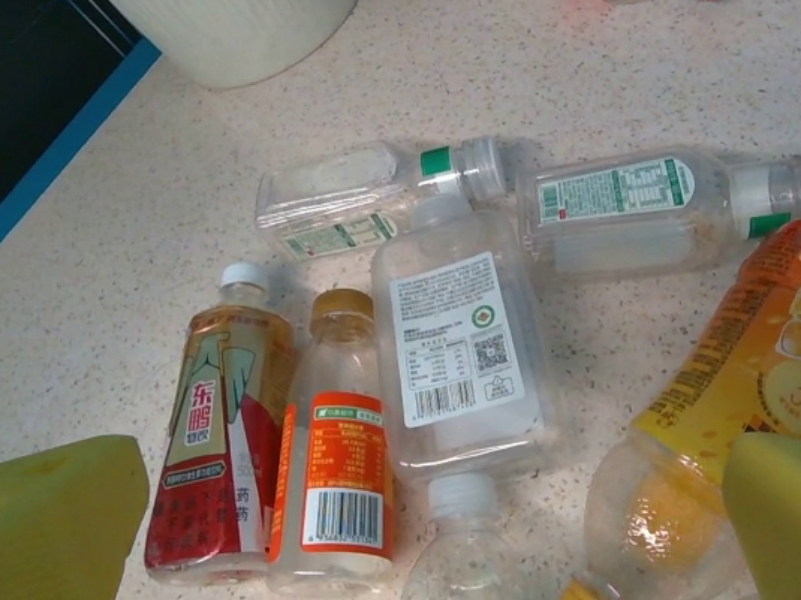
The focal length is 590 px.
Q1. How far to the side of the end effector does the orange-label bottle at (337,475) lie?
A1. Left: 4 centimetres

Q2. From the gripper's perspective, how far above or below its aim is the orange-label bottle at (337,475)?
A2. Down: 14 centimetres

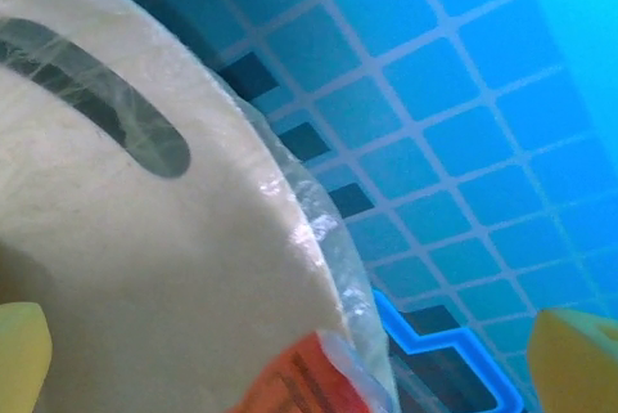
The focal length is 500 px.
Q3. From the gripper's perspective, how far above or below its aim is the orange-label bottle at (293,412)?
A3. Down: 5 centimetres

